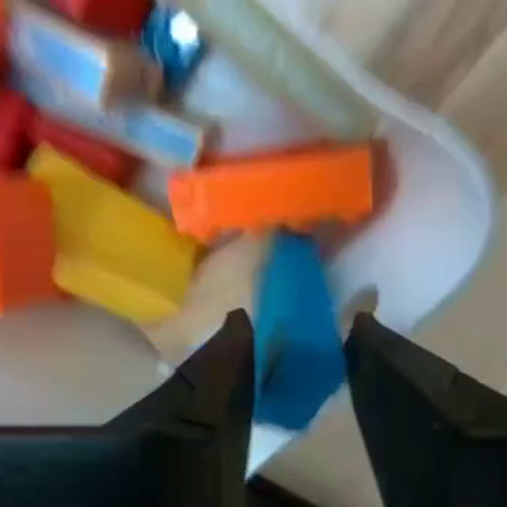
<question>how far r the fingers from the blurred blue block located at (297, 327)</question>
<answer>My estimate: 0.6 cm.</answer>
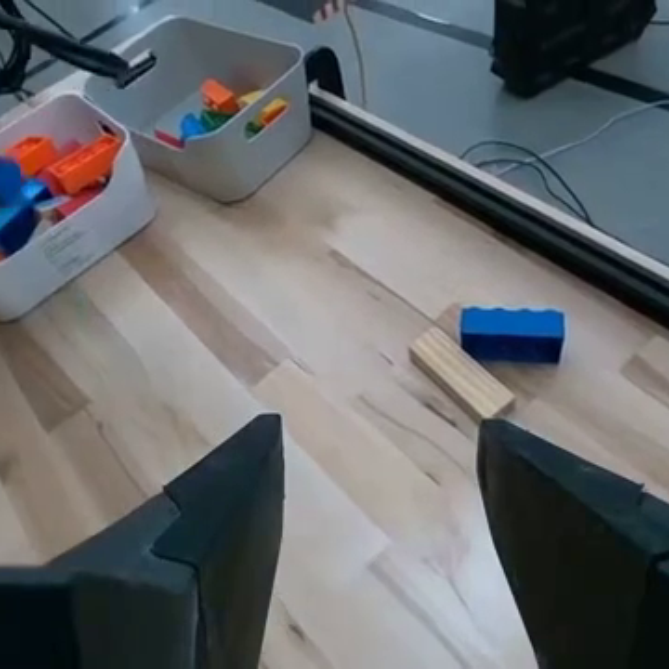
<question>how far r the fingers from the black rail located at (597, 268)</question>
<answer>My estimate: 35.7 cm.</answer>
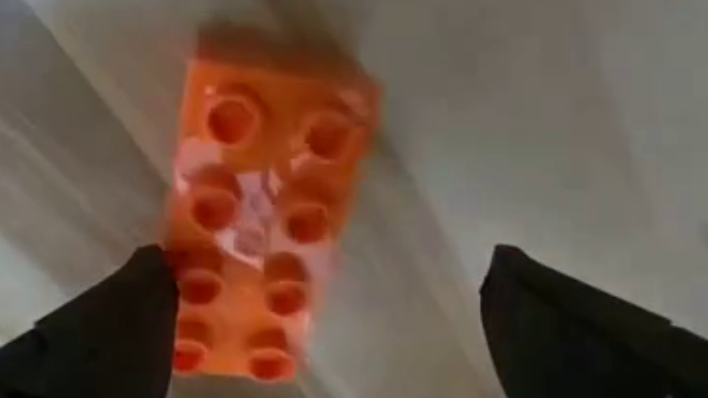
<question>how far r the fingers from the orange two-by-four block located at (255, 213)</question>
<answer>My estimate: 1.8 cm.</answer>
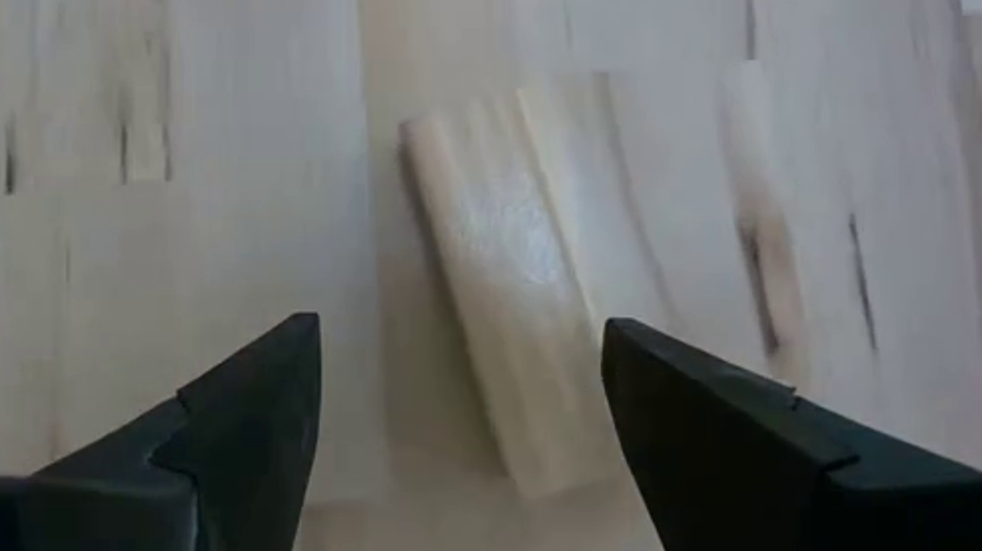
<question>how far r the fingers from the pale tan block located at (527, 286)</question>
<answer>My estimate: 3.3 cm.</answer>
